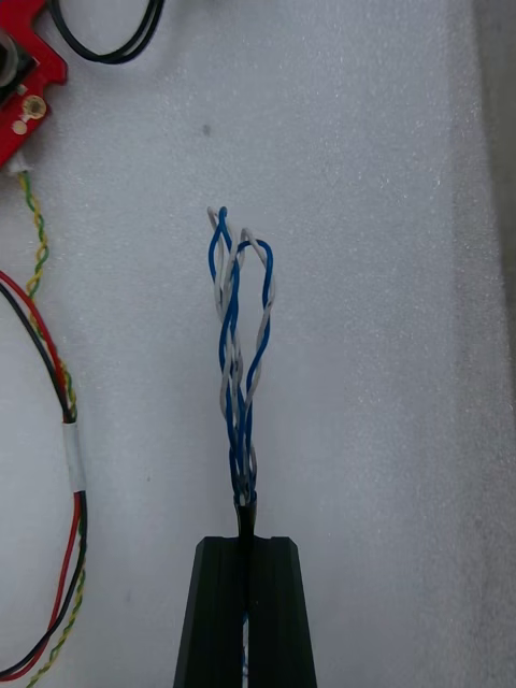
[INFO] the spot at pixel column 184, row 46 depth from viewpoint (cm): 11.5
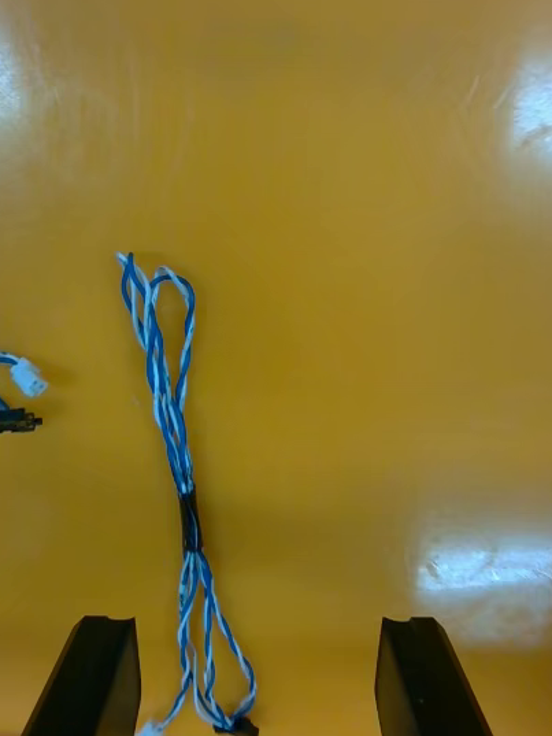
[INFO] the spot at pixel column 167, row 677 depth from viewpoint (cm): 16.2
